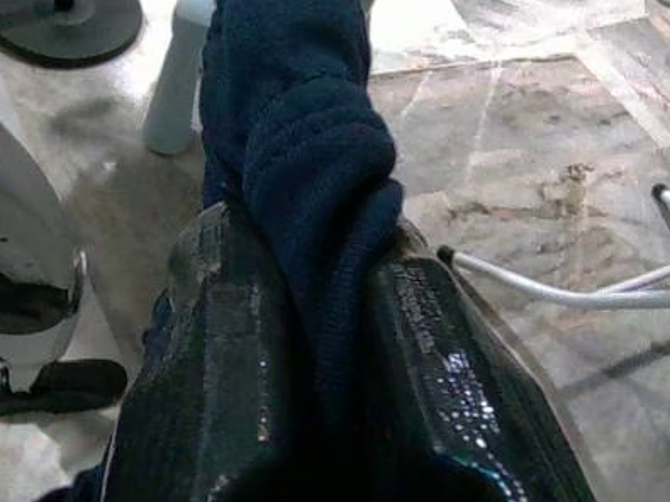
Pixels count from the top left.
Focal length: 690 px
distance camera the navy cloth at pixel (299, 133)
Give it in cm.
Looks like 7.7 cm.
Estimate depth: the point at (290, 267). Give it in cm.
Approximately 7.1 cm.
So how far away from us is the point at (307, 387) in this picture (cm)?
Roughly 6.4 cm from the viewpoint.
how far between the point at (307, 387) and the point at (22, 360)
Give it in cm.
They're about 71.6 cm apart.
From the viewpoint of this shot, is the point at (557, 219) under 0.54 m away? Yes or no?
no
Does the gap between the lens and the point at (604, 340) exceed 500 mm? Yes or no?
yes
